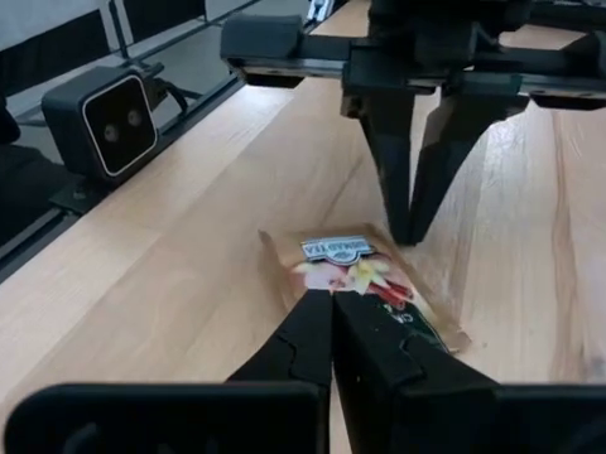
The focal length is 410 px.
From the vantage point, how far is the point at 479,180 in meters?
0.246

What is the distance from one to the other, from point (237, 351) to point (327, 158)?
140mm

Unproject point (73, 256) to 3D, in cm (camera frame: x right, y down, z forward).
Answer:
(-10.6, 1.4, 18.7)

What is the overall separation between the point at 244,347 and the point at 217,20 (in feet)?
9.814

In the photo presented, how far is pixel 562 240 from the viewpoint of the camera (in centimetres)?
21.2

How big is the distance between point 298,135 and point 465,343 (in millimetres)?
167

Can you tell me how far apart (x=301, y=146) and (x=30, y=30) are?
2.027m

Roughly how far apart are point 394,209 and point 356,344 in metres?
0.131

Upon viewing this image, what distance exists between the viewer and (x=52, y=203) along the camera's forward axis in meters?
0.211

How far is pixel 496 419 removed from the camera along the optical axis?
0.122 ft

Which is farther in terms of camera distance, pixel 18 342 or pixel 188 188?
pixel 188 188

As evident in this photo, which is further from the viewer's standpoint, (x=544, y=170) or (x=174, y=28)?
(x=174, y=28)

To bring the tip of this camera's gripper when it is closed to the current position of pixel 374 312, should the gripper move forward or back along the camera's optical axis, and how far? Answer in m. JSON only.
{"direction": "back", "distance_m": 0.021}

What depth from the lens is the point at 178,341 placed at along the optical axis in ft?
0.520

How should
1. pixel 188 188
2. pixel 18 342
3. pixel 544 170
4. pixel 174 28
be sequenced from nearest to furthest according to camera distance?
pixel 18 342
pixel 188 188
pixel 544 170
pixel 174 28

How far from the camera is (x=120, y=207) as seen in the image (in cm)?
21.3

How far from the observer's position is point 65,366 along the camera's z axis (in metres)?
0.148

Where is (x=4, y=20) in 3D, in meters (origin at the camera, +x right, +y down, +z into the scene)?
(-1.207, -0.834, 1.615)

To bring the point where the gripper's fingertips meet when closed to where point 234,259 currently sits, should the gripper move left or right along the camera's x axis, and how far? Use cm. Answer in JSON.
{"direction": "left", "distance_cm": 3.9}

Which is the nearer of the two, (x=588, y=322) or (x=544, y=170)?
(x=588, y=322)

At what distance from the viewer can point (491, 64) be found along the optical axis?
180 mm

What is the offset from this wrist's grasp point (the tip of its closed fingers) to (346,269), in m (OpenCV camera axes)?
(0.013, 0.000, 0.080)

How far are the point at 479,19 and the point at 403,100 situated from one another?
4.1 cm

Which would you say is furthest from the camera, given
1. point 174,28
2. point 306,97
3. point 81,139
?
point 174,28

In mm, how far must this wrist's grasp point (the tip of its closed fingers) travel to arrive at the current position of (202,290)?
84

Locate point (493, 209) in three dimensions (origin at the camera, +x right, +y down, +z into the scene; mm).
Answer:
(104, -9, 228)

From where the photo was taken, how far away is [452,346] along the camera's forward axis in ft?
0.534
